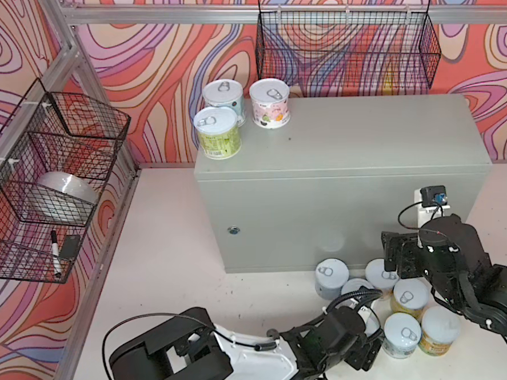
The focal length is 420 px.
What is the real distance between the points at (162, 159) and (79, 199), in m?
0.556
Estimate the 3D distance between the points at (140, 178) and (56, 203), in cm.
49.3
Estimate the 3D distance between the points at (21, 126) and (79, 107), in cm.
21.2
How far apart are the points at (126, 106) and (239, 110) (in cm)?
49.3
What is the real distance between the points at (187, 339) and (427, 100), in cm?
67.0
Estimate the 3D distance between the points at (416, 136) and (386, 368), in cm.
48.0
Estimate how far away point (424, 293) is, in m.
0.909
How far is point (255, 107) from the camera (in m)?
0.781
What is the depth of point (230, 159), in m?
0.754
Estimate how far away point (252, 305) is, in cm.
95.2
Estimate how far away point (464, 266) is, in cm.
52.2
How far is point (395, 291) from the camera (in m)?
0.912
